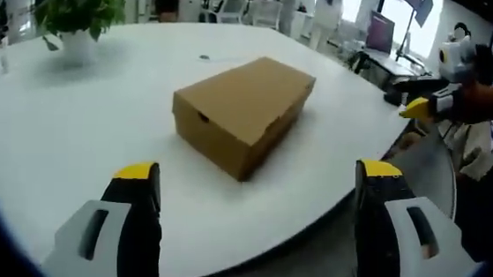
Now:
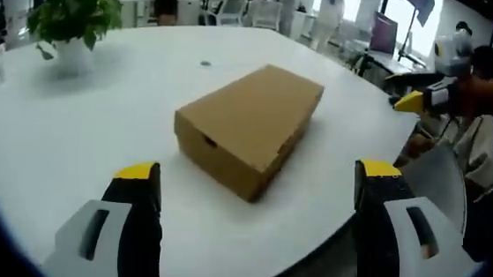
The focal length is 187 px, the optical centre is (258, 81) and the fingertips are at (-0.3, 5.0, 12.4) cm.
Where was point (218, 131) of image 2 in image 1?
[213, 110]
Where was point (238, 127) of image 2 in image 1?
[231, 107]
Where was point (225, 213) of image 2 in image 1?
[217, 191]
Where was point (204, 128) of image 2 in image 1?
[200, 106]
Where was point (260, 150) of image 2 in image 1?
[251, 127]
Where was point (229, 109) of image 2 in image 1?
[224, 92]
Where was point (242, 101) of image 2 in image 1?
[237, 85]
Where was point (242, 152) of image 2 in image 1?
[232, 127]
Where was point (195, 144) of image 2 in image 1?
[190, 124]
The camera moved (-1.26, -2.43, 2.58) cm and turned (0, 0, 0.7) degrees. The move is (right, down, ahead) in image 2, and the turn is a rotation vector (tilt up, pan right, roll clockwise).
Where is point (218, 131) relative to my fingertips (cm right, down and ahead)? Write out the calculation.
Same point in image 1: (213, 110)
Lens distortion: too large to triangulate
Estimated depth ≈ 23.9 cm
Right of the camera ≈ -5.3 cm
Down from the camera ≈ 6.7 cm
From the fingertips = (right, down, depth) − fingertips = (-5.3, 6.7, 23.9) − (-0.3, 5.0, 12.4) = (-5.0, 1.7, 11.5) cm
If I closed now, would that point be between the fingertips? no
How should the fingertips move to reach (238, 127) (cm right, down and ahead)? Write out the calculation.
Same point in image 1: (231, 107)
Lens distortion: small
Corrected for the turn = (231, 107) rotated by (0, 0, -0.7) degrees = (231, 107)
Disparity in y = 107 − 127 = -20 px
Pixels from centre = 107 − 81 = 26 px
Depth = (focal length × move down − pixels from centre × move ahead) / disparity = (187 × (-2.43) − 26 × 2.58) / (-20) = (-454.41 − 67.08) / (-20) = -521.49 / (-20) = 26.1 cm
Right of the camera = (x − centre x) × depth / focal length = (238 − 258) × 26.1 / 187 = -2.8 cm
Down from the camera = (y − centre y) × depth / focal length = (127 − 81) × 26.1 / 187 = 6.4 cm
From the fingertips = (right, down, depth) − fingertips = (-2.8, 6.4, 26.1) − (-0.3, 5.0, 12.4) = (-2.5, 1.4, 13.7) cm
If I closed now, would that point be between the fingertips? no
